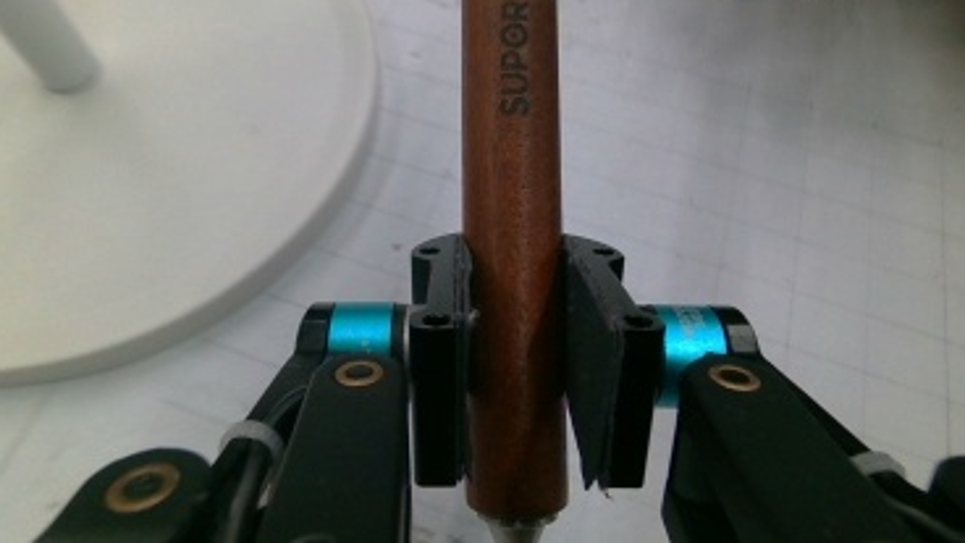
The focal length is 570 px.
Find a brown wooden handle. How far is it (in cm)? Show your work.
Location: (512, 103)
Opposite edges: (465, 231), (559, 230)
Size in the image = √((559 − 465)² + (231 − 230)²) = 94 px
Physical size ≈ 1.7 cm
Distance from the camera = focal length × physical size / size in the image = 570 × 1.7 / 94 = 10.3 cm
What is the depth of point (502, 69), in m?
0.103
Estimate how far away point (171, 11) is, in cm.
20.6
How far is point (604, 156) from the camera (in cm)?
20.0
